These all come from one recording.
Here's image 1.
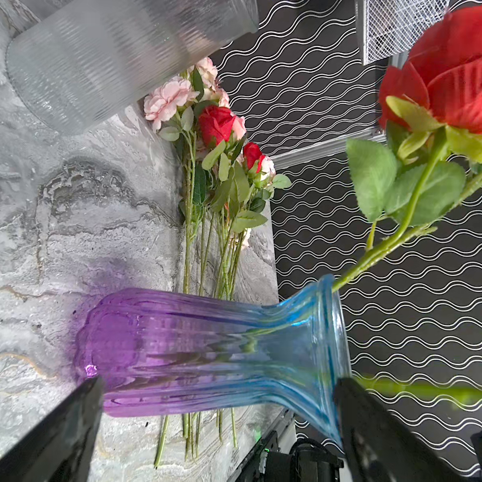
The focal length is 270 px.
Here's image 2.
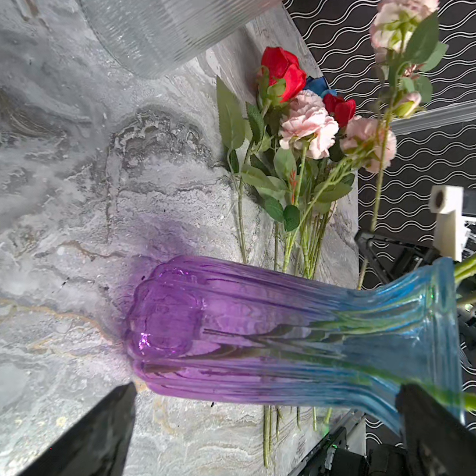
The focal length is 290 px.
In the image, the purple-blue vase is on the right.
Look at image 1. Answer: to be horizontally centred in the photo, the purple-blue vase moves right.
